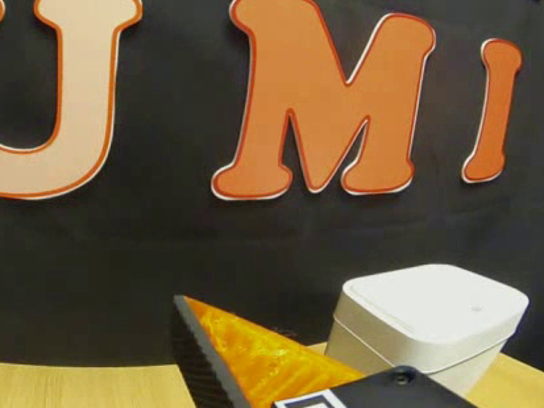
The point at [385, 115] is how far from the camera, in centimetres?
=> 61.2
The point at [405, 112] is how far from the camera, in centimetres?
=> 62.9
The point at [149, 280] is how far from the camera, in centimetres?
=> 59.8
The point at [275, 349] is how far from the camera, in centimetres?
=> 12.5
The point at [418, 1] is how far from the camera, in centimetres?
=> 61.7
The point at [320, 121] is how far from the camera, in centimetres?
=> 57.7
